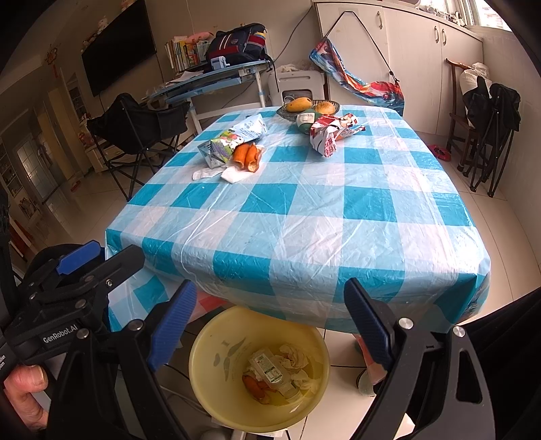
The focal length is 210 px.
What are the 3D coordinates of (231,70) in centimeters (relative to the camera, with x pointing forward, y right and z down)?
(88.2, -21.1, -84.9)

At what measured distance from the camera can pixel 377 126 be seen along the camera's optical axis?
0.337 meters

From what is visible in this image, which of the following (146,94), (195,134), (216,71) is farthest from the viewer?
(195,134)

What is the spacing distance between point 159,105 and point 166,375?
1878 millimetres

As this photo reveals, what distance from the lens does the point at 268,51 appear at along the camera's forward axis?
109.2 centimetres

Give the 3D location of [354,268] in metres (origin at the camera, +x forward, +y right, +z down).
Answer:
(0.148, 0.064, 0.032)

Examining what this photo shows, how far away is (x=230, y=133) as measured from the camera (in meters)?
0.293

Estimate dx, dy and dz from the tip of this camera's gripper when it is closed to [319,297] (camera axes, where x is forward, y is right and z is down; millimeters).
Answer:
(41, 41, 24)

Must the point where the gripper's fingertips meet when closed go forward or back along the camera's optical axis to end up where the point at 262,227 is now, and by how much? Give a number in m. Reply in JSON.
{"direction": "forward", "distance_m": 0.069}

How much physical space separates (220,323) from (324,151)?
0.311 metres

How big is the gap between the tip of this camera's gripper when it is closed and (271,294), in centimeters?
6.4

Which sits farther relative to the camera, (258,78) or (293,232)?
(258,78)

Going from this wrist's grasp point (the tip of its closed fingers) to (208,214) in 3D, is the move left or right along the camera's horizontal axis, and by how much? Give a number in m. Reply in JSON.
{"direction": "left", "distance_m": 0.071}

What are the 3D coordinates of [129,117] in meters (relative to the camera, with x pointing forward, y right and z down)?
(0.734, -0.685, -0.532)

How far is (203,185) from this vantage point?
0.279 metres

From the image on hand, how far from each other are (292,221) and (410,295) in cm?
13.0

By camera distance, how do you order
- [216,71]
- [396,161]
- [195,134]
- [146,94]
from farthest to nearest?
1. [195,134]
2. [146,94]
3. [216,71]
4. [396,161]

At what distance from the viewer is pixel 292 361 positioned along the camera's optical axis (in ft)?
1.358

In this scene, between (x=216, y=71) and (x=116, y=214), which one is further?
(x=116, y=214)

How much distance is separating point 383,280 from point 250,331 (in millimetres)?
330

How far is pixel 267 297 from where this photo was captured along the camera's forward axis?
0.194 meters

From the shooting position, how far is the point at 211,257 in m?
0.185

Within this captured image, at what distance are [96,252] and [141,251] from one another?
0.364ft

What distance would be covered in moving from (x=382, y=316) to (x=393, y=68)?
1409 mm

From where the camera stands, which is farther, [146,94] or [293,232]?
[146,94]

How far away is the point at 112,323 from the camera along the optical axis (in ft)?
0.724

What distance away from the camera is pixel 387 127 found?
1.088 ft
